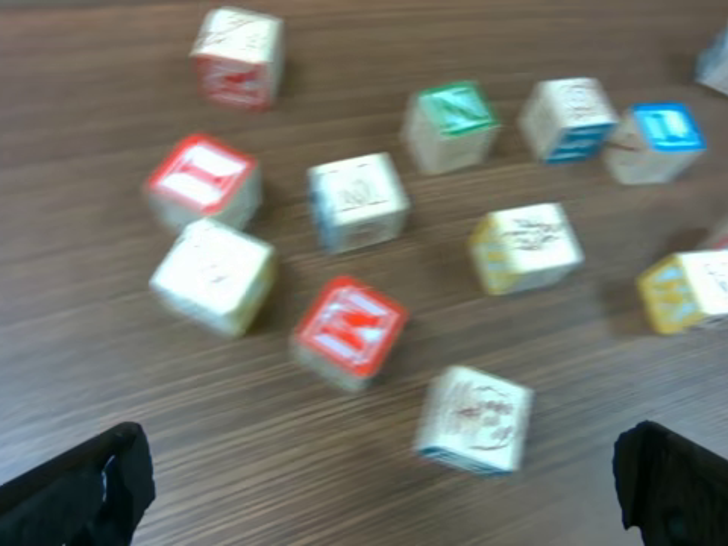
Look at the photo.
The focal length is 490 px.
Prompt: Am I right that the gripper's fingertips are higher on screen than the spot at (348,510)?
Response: yes

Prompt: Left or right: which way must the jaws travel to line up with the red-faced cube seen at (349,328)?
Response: left

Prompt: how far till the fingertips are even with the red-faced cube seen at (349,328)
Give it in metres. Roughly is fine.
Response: 0.08 meters

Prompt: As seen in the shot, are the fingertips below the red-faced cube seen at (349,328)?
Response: yes

